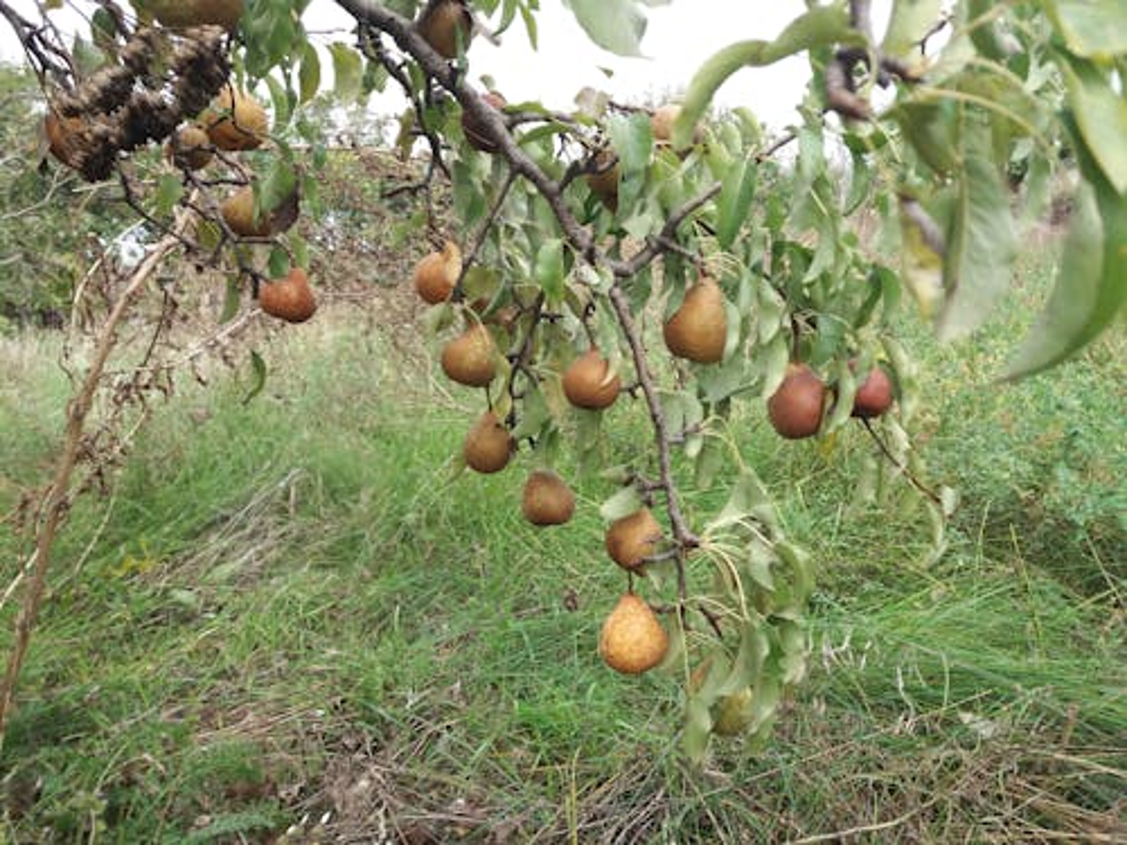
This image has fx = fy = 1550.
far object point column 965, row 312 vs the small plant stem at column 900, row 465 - the small plant stem at column 900, row 465
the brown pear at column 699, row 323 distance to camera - 5 feet
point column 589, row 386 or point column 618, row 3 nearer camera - point column 618, row 3
